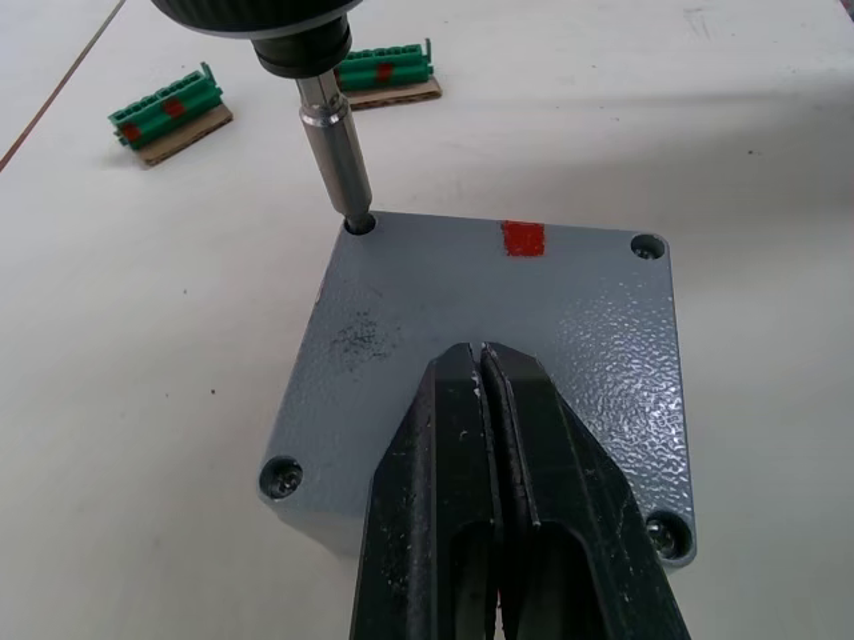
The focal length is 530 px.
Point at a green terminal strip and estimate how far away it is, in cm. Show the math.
Position in the image: (179, 103)
Edges: (118, 136), (214, 81)
Size in the image = √((214 - 118)² + (136 - 81)²) = 111 px
Real size ≈ 4.7 cm
Depth = focal length · real size / size in the image = 530 · 4.7 / 111 = 22.4 cm
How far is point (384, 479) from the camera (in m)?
0.07
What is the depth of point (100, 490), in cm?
14.9
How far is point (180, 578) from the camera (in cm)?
13.5
